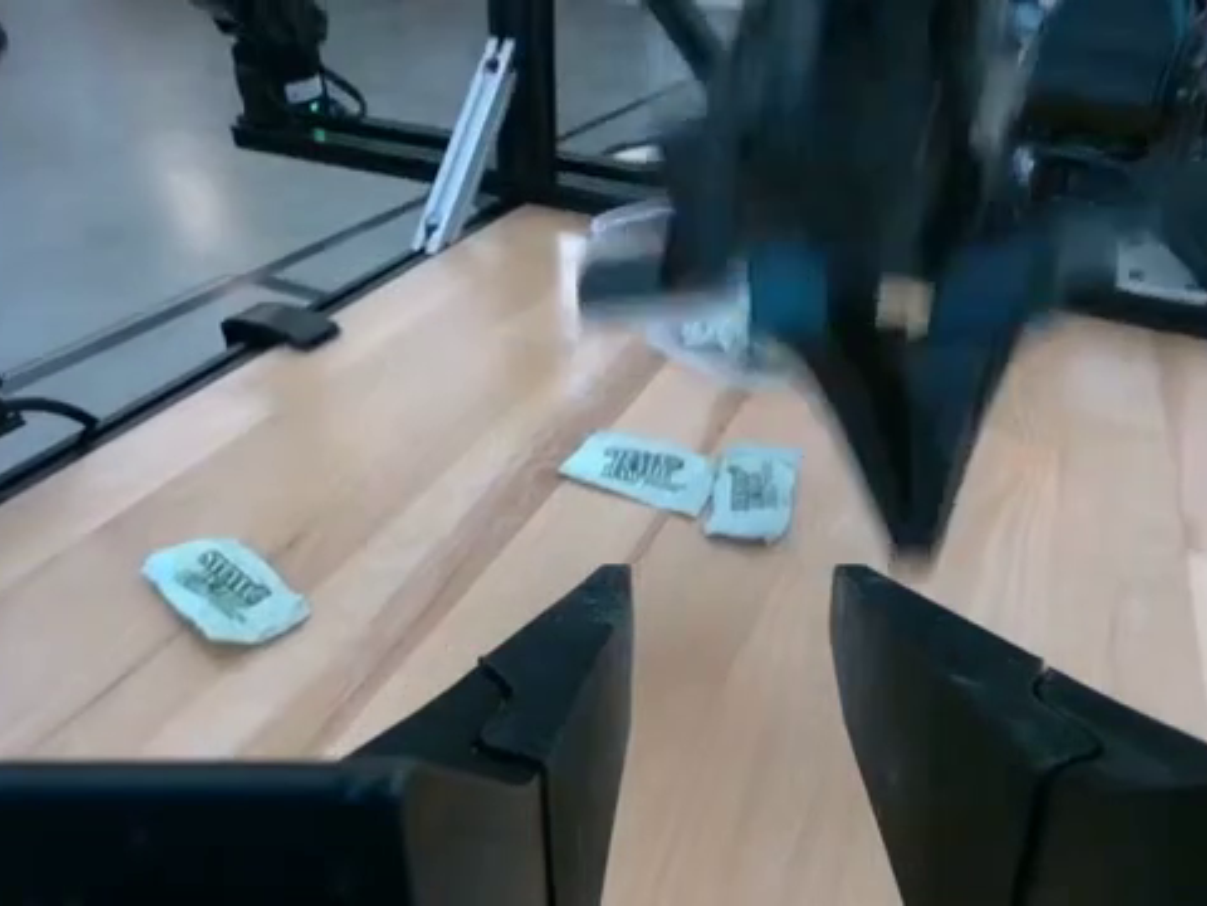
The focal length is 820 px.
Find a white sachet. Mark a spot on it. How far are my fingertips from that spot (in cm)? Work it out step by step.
Where the fingertips would meet: pixel (729, 597), depth ≈ 10.9 cm
White sachet: pixel (220, 582), depth ≈ 27.0 cm
Forward = object depth - fingertip depth = 27.0 - 10.9 = 16.1 cm
Right of the fingertips ≈ -15.4 cm
Down from the fingertips ≈ 2.3 cm
Straight-line distance = sqrt(forward^2 + right^2 + down^2) = sqrt(16.1^2 + (-15.4)^2 + 2.3^2) = 22.4 cm
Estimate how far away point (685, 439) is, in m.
0.358
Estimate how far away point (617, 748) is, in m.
0.089
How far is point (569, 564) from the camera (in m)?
0.292
